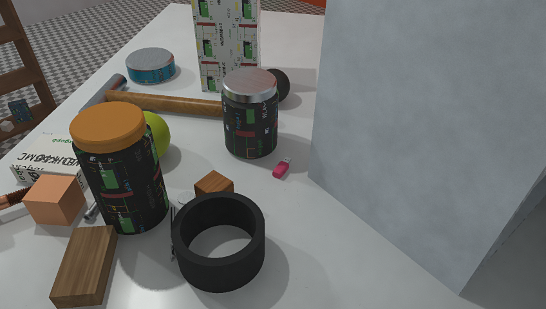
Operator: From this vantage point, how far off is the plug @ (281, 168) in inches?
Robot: 19.5 inches
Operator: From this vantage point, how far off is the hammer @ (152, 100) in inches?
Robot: 23.3 inches
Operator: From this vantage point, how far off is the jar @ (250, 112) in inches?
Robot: 18.3 inches
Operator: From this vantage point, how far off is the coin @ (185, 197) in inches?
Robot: 18.3 inches
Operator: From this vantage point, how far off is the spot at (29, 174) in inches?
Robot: 18.6 inches
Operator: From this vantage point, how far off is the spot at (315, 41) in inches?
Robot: 32.2 inches
